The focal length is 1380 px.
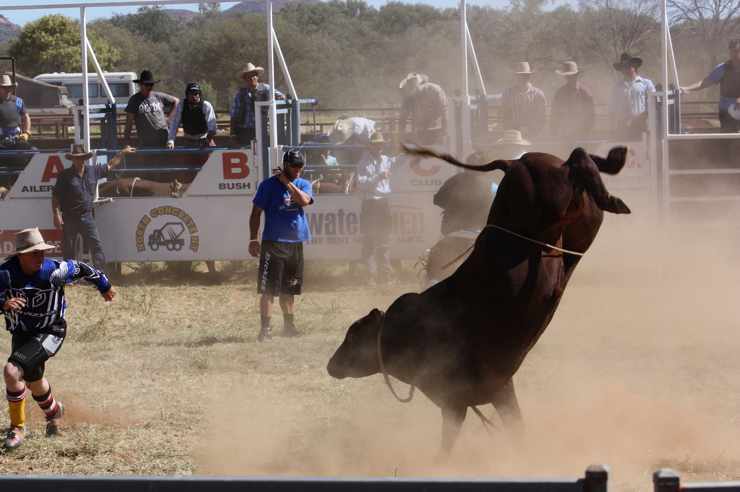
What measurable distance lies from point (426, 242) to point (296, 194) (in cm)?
605

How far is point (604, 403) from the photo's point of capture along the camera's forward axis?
9.44 m

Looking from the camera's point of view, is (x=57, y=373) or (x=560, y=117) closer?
(x=57, y=373)

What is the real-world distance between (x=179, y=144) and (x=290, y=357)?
15657mm

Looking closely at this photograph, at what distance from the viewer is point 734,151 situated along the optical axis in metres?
18.2

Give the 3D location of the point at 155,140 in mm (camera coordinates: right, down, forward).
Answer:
(-3181, -1575, 20500)

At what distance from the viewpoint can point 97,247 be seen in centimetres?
1914

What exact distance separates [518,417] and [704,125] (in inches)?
866

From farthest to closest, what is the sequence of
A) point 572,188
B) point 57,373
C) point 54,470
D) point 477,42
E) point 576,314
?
point 477,42 → point 576,314 → point 57,373 → point 54,470 → point 572,188

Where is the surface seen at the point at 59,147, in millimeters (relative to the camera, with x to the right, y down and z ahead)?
(-6940, -2194, 30812)

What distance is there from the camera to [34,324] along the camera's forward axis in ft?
29.5

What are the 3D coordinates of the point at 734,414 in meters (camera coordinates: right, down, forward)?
(2.42, 1.12, 9.19)

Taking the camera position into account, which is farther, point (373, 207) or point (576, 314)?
point (373, 207)

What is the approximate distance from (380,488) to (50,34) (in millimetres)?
72318

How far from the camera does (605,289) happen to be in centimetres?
1752

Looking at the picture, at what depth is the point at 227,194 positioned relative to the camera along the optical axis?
19406mm

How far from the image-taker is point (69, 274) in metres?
9.20

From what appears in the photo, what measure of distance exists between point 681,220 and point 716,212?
1.52 ft

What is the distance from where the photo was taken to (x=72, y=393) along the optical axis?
35.3 ft

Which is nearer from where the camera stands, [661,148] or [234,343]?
[234,343]

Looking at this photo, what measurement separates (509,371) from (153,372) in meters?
5.68

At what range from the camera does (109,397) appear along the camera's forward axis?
10547 mm

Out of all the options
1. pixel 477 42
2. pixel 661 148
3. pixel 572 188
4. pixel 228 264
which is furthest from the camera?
pixel 477 42
